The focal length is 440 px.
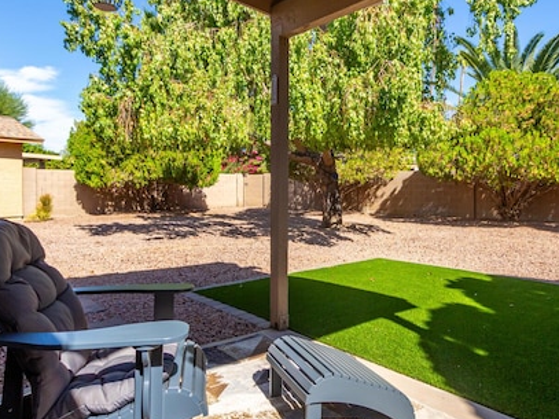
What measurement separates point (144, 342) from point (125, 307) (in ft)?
11.7

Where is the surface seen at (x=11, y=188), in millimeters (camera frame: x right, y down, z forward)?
(-7990, -650, 13435)

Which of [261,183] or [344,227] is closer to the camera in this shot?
[344,227]

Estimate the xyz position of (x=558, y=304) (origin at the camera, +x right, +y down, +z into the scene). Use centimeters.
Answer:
(311, 105, 479)

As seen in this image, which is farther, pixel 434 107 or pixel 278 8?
pixel 434 107

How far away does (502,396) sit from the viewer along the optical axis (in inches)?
108

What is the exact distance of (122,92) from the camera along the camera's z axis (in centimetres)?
818

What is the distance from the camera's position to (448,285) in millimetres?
5726

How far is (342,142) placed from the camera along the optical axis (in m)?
8.74

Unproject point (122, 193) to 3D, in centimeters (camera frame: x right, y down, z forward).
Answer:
(-561, -63, 1597)

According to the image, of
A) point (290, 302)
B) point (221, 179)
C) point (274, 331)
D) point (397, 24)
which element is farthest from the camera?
point (221, 179)

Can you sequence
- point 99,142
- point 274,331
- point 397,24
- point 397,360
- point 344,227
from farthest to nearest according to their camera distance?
1. point 99,142
2. point 344,227
3. point 397,24
4. point 274,331
5. point 397,360

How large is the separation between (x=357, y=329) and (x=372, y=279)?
2.11m

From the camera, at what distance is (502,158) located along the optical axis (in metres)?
10.6

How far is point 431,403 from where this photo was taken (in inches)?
107

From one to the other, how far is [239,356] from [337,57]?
5998 millimetres

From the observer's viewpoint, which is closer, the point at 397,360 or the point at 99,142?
the point at 397,360

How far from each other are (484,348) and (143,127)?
672cm

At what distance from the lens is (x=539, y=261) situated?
7295mm

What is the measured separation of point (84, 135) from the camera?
14.2 metres

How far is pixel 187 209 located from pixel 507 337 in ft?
48.8

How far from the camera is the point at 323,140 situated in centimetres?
851

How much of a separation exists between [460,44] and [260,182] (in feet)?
32.5
